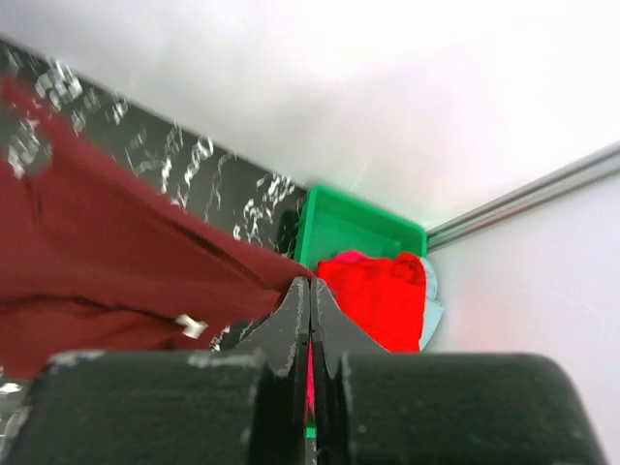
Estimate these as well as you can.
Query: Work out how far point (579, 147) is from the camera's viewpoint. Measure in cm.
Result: 47.4
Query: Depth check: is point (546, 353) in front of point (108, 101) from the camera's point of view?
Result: Yep.
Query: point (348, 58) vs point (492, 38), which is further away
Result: point (348, 58)
